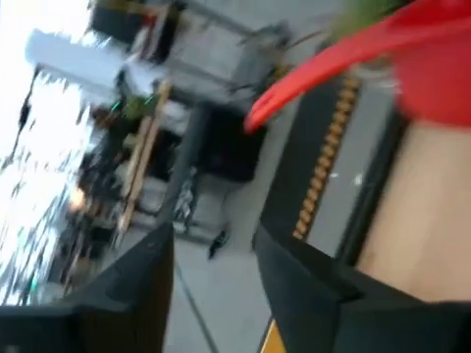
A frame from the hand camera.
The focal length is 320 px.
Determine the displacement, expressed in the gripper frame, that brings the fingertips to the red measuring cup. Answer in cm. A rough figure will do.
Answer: 8 to the right, 6 up, 2 forward
